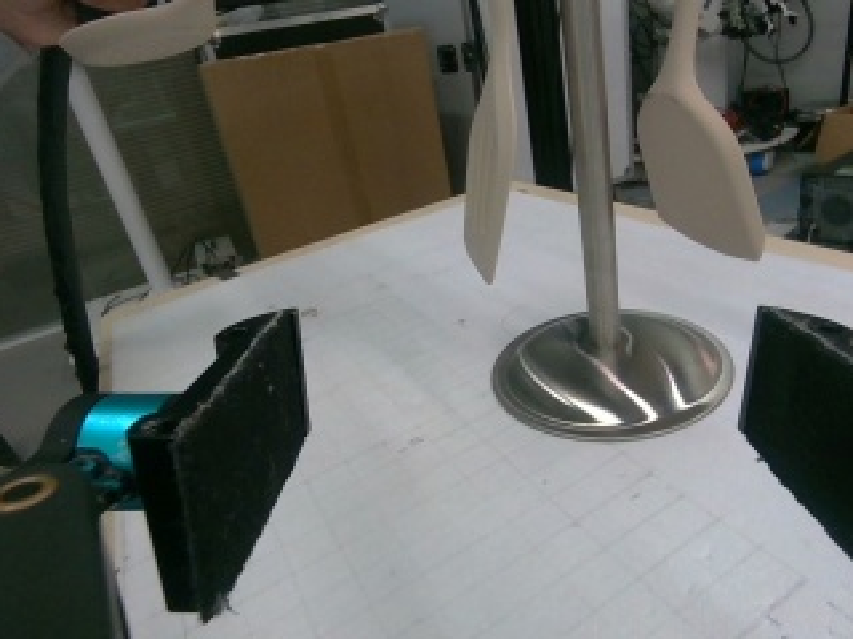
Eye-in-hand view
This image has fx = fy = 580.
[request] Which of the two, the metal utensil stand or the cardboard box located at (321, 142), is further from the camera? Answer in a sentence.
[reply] The cardboard box is deeper.
